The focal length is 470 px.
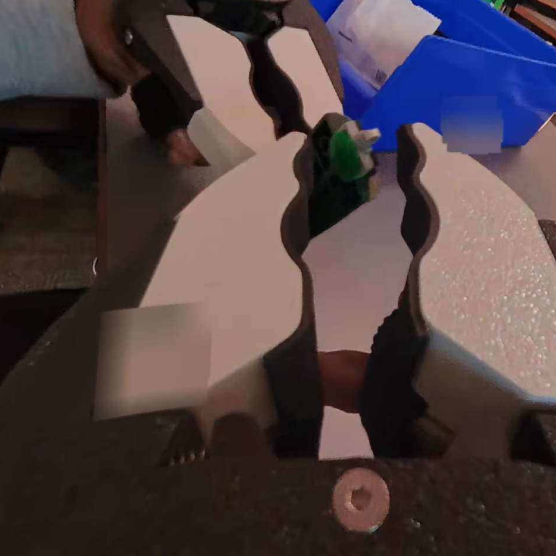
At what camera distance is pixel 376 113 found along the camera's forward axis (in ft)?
0.974

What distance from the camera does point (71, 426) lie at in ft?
0.232

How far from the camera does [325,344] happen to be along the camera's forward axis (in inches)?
8.49

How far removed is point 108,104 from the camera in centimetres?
27.8

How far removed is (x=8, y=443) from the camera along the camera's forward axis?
0.070 m

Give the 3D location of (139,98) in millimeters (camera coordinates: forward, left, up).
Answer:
(234, 65, 91)

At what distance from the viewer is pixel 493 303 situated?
73mm

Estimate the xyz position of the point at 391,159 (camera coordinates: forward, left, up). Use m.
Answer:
(0.347, -0.090, 0.094)

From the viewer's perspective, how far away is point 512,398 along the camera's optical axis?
0.208 ft

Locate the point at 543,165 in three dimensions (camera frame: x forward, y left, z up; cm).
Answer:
(45.5, -28.9, 12.2)

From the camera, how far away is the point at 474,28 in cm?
48.3

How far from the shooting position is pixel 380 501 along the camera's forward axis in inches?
2.19
